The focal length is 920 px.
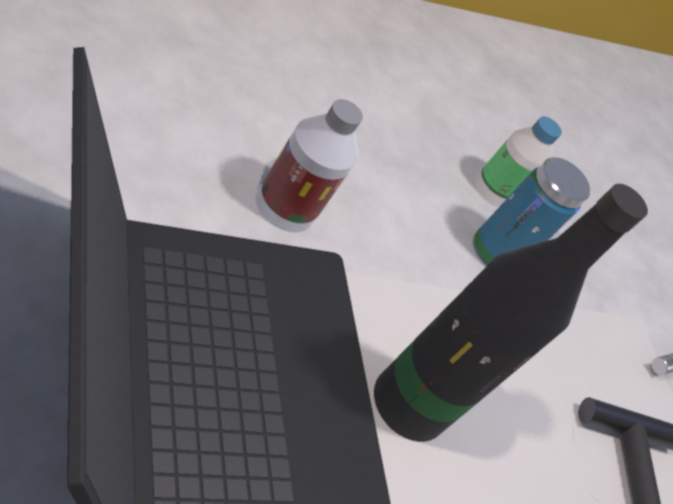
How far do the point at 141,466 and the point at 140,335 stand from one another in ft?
0.37

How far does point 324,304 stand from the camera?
0.84 meters

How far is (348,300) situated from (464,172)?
0.30 metres

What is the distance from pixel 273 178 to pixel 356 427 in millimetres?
248

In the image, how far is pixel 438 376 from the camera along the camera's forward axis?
0.75 meters

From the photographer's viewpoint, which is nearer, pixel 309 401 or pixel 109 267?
pixel 109 267

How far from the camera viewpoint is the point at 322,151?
82.5cm

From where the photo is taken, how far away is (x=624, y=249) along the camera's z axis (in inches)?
44.69

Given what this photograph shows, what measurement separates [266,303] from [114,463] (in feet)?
0.89

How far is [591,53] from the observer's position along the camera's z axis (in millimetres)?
1402

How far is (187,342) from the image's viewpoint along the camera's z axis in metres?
0.75

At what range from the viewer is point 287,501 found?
27.89 inches

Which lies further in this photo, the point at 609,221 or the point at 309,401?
the point at 309,401

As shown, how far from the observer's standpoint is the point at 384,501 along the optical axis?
0.75m

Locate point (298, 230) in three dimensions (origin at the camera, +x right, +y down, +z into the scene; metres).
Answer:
(-0.037, -0.021, 0.901)

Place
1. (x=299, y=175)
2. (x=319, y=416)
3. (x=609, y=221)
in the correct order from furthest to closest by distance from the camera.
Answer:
(x=299, y=175)
(x=319, y=416)
(x=609, y=221)

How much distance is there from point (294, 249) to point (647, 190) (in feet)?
1.94

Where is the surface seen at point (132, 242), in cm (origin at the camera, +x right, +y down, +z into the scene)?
(-17.6, -0.8, 78.8)

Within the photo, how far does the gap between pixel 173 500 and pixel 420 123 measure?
59.0 centimetres

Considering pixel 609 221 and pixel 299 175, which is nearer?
pixel 609 221

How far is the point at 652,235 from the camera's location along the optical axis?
46.50 inches

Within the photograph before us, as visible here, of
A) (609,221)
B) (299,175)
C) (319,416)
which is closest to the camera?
(609,221)

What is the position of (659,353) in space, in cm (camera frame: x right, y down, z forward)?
(36.3, 11.4, 104.5)
